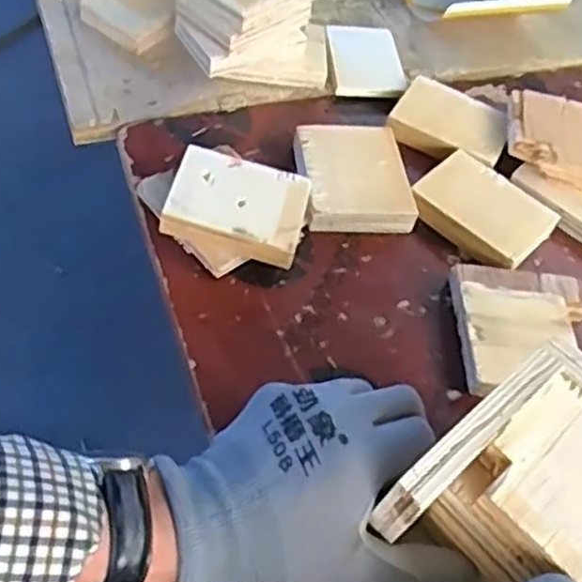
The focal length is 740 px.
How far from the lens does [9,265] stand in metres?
1.27

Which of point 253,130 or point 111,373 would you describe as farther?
point 111,373

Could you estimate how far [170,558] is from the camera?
1.134 feet

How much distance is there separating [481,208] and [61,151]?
992mm

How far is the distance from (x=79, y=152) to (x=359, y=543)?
1.10 meters

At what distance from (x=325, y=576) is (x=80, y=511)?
0.394 feet

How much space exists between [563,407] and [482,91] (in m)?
0.37

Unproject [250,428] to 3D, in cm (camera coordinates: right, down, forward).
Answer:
(-2.2, 7.0, 38.8)

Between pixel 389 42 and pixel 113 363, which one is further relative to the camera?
pixel 113 363

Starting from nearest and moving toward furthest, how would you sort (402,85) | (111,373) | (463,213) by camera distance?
(463,213), (402,85), (111,373)

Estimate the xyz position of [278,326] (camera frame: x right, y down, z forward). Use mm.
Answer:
(-9, 22, 479)

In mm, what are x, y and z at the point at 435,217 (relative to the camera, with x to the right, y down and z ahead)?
(104, -55, 541)

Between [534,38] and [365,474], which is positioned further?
[534,38]

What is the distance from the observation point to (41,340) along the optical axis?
1.28m

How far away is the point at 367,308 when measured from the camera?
1.641ft

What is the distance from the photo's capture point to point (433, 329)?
50.0cm

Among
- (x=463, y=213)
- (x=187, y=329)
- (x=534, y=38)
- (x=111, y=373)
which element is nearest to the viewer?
(x=187, y=329)

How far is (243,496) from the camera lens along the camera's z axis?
14.35 inches

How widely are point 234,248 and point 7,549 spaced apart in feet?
0.78

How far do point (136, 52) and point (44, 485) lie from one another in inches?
16.27

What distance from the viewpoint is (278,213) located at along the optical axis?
1.587 ft

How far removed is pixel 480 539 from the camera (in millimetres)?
363

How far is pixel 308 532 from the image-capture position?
360mm
